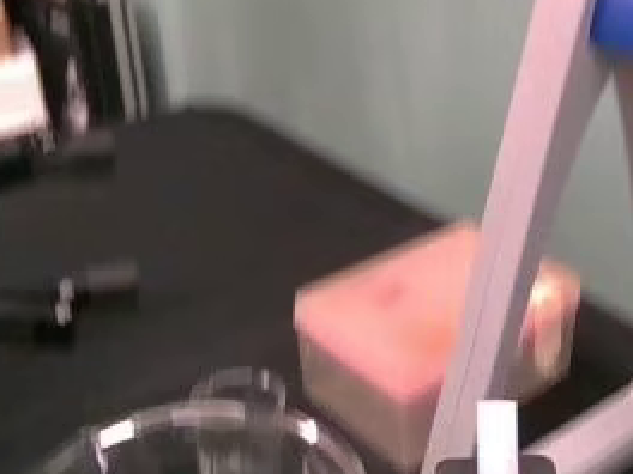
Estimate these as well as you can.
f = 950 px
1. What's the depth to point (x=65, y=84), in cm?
approximately 174.2 cm
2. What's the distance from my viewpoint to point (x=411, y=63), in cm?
approximately 106.5 cm
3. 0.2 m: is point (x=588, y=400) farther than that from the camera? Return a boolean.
true
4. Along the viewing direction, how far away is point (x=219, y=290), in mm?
approximately 569 mm
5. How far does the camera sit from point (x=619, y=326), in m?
approximately 0.504 m
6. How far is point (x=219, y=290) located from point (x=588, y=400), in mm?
approximately 225 mm
